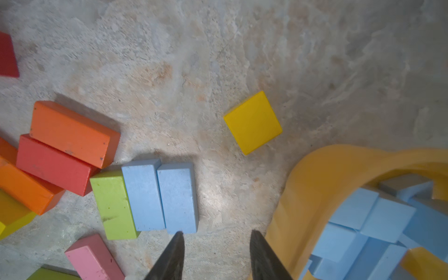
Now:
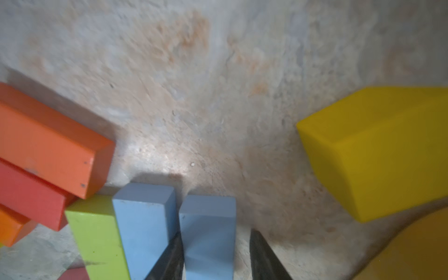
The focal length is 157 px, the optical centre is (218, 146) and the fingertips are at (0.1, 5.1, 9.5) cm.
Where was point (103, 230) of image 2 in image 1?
[115, 188]
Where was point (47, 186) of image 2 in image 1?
[79, 162]
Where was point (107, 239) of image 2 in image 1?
[117, 196]
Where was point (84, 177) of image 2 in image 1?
[102, 153]
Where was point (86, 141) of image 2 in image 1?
[104, 131]
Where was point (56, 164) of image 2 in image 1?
[85, 146]
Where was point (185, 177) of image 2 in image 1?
[164, 153]
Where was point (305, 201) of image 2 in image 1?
[237, 162]
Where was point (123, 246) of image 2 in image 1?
[128, 199]
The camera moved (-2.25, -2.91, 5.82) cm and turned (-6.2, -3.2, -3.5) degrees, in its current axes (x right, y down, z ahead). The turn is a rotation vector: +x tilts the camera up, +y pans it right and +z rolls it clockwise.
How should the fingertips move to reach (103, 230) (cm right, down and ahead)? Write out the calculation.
Same point in image 1: (115, 188)
Lens distortion: small
With the camera's turn undone = (115, 188) rotated by (6.2, 3.2, 3.5) degrees = (127, 163)
Parallax in y = 163 - 230 = -67 px
Pixels from centre = 163 - 146 = 17 px
Depth = (focal length × move down - pixels from centre × move ahead) / parallax = (157 × (-2.91) - 17 × 5.82) / (-67) = (-456.87 - 98.94) / (-67) = -555.81 / (-67) = 8.3 cm
Right of the camera ≈ -6.1 cm
Down from the camera ≈ 4.1 cm
Offset = (right, down, depth) - fingertips = (-6.1, 4.1, 8.3) - (0.1, 5.1, 9.5) = (-6.2, -1.0, -1.2) cm
Between the fingers? no
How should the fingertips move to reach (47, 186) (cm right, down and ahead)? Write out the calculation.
Same point in image 1: (79, 162)
Lens distortion: small
With the camera's turn undone = (79, 162) rotated by (6.2, 3.2, 3.5) degrees = (94, 137)
Parallax in y = 137 - 186 = -49 px
Pixels from centre = 137 - 146 = -9 px
Depth = (focal length × move down - pixels from centre × move ahead) / parallax = (157 × (-2.91) - (-9) × 5.82) / (-49) = (-456.87 - (-52.38)) / (-49) = -404.49 / (-49) = 8.3 cm
Right of the camera ≈ -9.0 cm
Down from the camera ≈ 1.9 cm
Offset = (right, down, depth) - fingertips = (-9.0, 1.9, 8.3) - (0.1, 5.1, 9.5) = (-9.1, -3.2, -1.2) cm
Between the fingers? no
